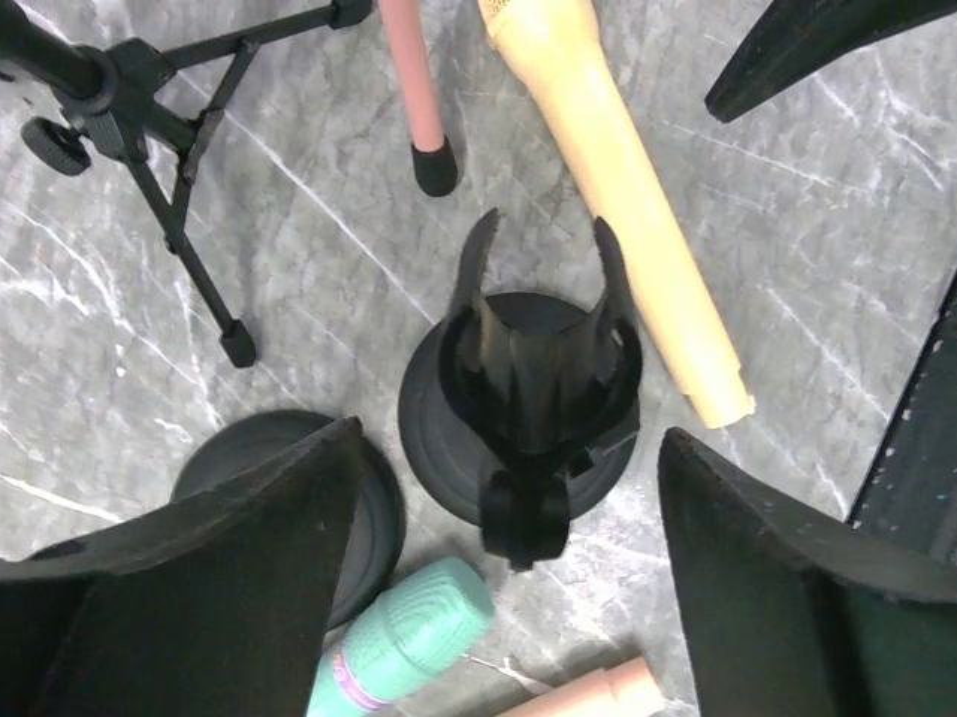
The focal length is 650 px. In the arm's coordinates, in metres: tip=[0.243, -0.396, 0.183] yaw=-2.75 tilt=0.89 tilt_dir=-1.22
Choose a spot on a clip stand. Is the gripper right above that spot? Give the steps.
Clip stand: pixel (539, 392)
Going straight down, the gripper lands at: (508, 437)
Gap right in the picture ~ 0.007 m
Gap up in the picture ~ 0.011 m
Picture right, in the arm's axes = (cos(yaw), sin(yaw)) = (cos(-2.75), sin(-2.75)) = (-0.924, -0.382)
Picture up, in the arm's axes = (-sin(yaw), cos(yaw)) = (0.382, -0.924)
Move = gap right * picture right + gap up * picture up = 0.007 * (-0.924, -0.382) + 0.011 * (0.382, -0.924) = (-0.002, -0.013) m
Goal = tip + move = (0.243, -0.396) + (-0.002, -0.013) = (0.241, -0.409) m
Distance to move = sqrt((-0.002)**2 + (-0.013)**2) = 0.013 m
Lined up (within 0.02 m)? 0.013 < 0.02, so yes
